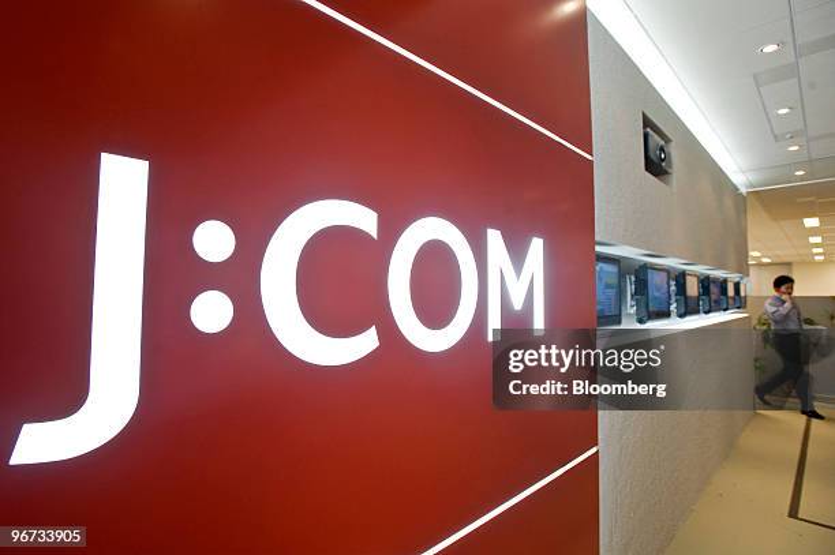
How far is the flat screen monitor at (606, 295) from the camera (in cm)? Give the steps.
Edges: (607, 257), (609, 326)
True size ≈ 34.4 cm
Size in the image = √((609 - 607)² + (326 - 257)²) = 69 px
Focal length ≈ 410 px
Distance = focal length × true size / size in the image = 410 × 34.4 / 69 = 204.4 cm
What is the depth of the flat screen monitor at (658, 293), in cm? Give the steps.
Edges: (657, 268), (660, 318)
True size ≈ 34.2 cm
Size in the image = √((660 - 657)² + (318 - 268)²) = 50 px
Distance = focal length × true size / size in the image = 410 × 34.2 / 50 = 280.4 cm
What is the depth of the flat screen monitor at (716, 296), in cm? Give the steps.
Edges: (714, 277), (715, 311)
True size ≈ 36.2 cm
Size in the image = √((715 - 714)² + (311 - 277)²) = 34 px
Distance = focal length × true size / size in the image = 410 × 36.2 / 34 = 436.5 cm
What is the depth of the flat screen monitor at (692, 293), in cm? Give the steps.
Edges: (691, 273), (692, 314)
True size ≈ 36.1 cm
Size in the image = √((692 - 691)² + (314 - 273)²) = 41 px
Distance = focal length × true size / size in the image = 410 × 36.1 / 41 = 361.0 cm
